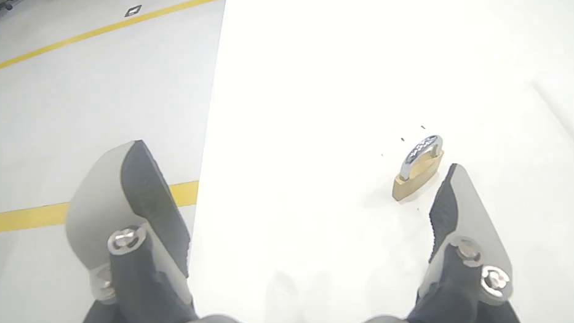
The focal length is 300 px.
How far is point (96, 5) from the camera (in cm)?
239.4
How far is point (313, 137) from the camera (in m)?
0.293
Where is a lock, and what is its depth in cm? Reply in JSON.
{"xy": [422, 162], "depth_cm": 21.6}
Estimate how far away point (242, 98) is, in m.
0.341
